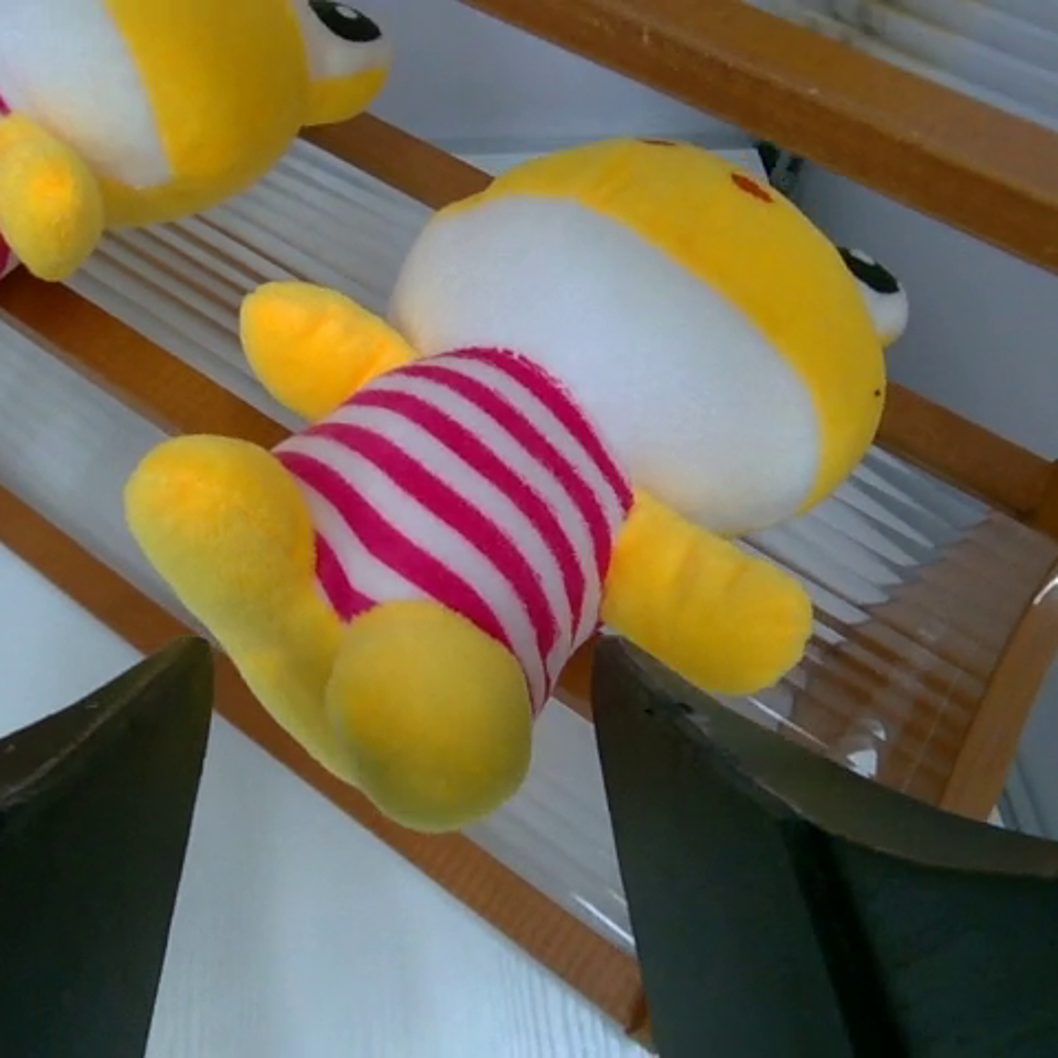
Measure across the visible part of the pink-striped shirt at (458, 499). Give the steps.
Actual size ≈ 6.6 cm
Edges: (308, 427), (606, 570)
Size in pixels = √((606 − 308)² + (570 − 427)²) = 331 px
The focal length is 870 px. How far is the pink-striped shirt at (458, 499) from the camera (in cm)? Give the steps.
Distance from the camera = focal length × actual size ÷ size in pixels = 870 × 6.6 ÷ 331 = 17.3 cm
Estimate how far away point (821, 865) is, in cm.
6.7
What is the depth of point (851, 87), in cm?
11.7
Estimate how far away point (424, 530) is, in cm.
15.4
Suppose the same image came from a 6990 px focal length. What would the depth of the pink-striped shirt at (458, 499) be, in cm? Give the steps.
Distance from the camera = focal length × actual size ÷ size in pixels = 6990 × 6.6 ÷ 331 = 139.4 cm
